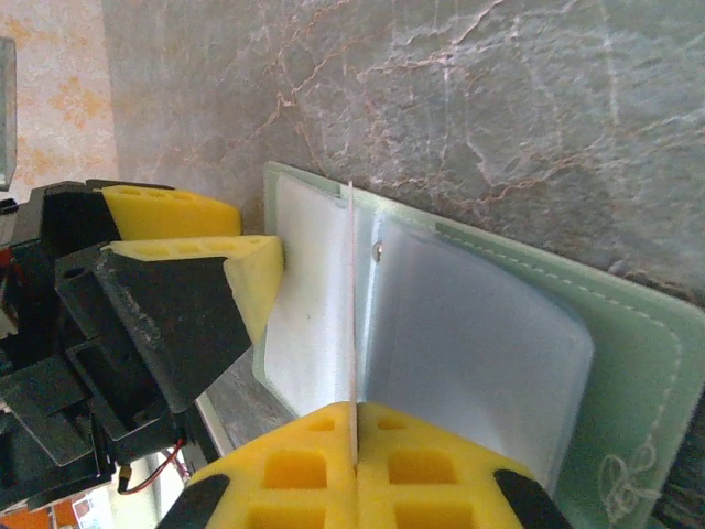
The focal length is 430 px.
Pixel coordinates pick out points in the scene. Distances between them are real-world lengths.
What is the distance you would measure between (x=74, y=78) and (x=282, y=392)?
0.50m

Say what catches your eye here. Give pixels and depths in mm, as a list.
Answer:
- thin pinkish credit card (351, 305): 141 mm

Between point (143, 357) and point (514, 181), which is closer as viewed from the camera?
point (514, 181)

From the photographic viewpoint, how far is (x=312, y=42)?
143 millimetres

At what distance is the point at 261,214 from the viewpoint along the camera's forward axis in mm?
200

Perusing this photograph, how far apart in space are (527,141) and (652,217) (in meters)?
0.03

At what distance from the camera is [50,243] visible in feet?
0.50

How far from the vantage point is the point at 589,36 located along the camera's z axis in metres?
0.07

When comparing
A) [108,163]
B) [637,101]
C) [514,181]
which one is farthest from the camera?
[108,163]

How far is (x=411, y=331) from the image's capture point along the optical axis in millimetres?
124

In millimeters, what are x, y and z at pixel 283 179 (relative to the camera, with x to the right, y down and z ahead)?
(-30, -33, 175)

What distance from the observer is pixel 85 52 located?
19.59 inches

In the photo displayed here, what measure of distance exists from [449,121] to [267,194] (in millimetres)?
108

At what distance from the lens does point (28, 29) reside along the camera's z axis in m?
0.46

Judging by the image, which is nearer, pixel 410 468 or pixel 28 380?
pixel 410 468

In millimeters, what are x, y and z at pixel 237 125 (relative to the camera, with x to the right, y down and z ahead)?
(-58, -66, 207)

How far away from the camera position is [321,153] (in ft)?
0.49

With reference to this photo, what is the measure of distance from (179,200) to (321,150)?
9.2 cm
